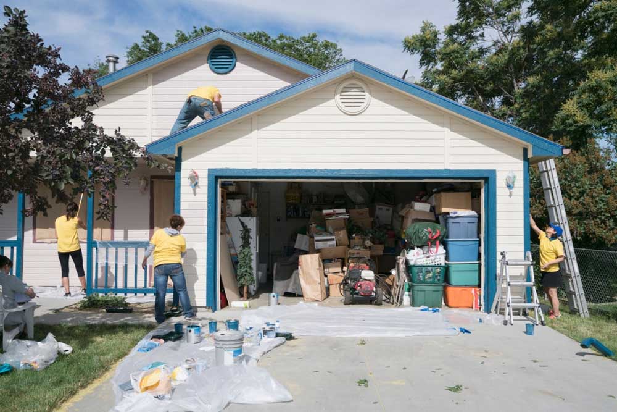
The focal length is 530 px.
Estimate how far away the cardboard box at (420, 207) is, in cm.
1072.7
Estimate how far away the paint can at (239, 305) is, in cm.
980.5
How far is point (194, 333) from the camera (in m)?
6.867
